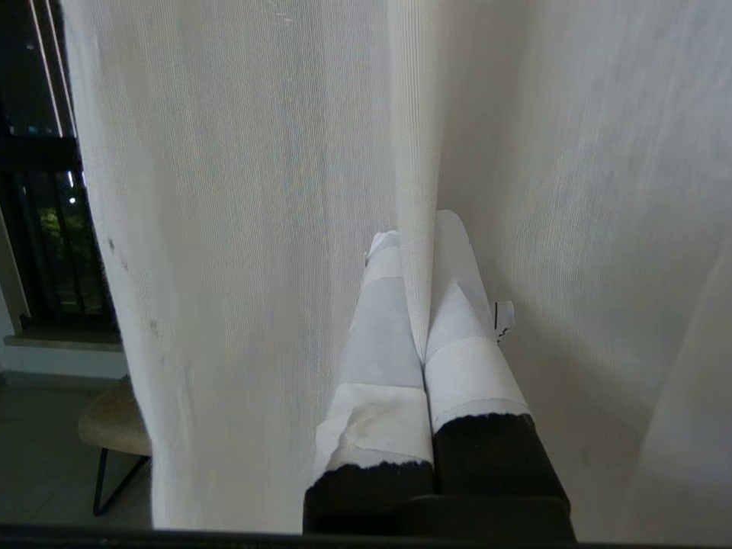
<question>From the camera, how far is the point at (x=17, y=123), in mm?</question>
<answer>About 1986 millimeters</answer>
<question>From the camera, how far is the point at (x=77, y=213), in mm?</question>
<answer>About 2108 millimeters</answer>
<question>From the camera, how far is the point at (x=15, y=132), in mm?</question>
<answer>About 1999 millimeters</answer>
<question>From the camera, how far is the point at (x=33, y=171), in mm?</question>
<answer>About 2048 millimeters</answer>
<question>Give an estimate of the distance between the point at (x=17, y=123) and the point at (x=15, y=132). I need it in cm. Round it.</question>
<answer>About 4 centimeters</answer>
